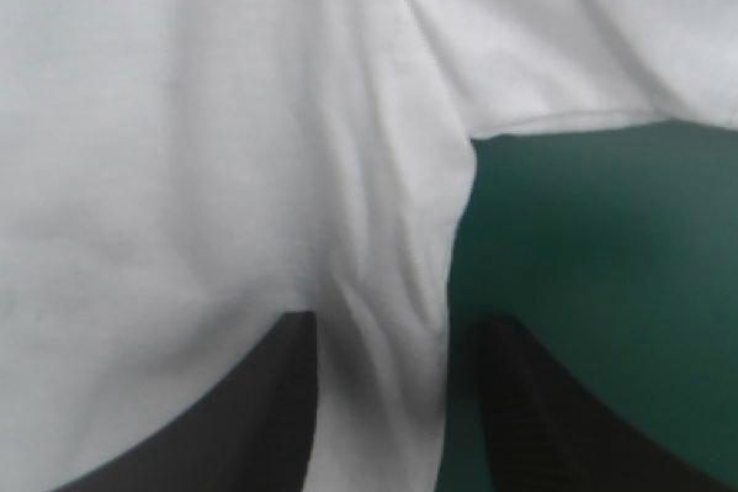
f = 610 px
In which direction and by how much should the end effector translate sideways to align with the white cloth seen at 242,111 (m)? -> Probably 0.027 m left.
